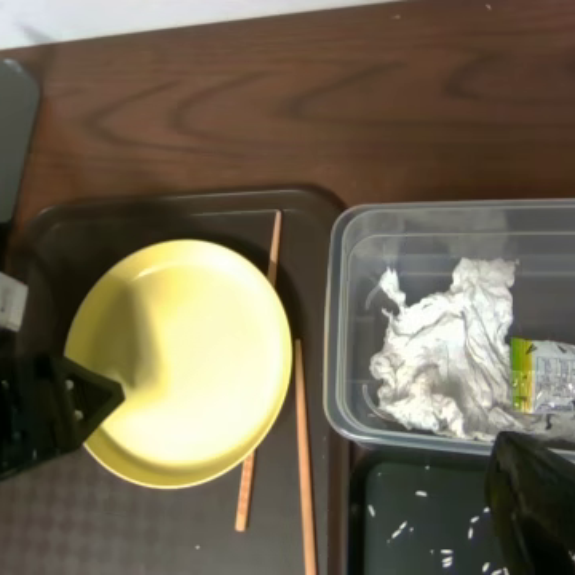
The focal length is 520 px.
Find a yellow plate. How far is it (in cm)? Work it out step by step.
Position in the image: (181, 326)
Endpoints: (157, 244), (206, 480)
Size in pixels = sqrt((206 - 157)^2 + (480 - 244)^2) = 241 px
Actual size: about 18.9 cm
Depth = focal length * actual size / size in pixels = 520 * 18.9 / 241 = 40.8 cm
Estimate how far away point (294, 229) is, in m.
0.412
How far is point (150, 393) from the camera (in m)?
0.405
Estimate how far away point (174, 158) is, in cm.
46.8
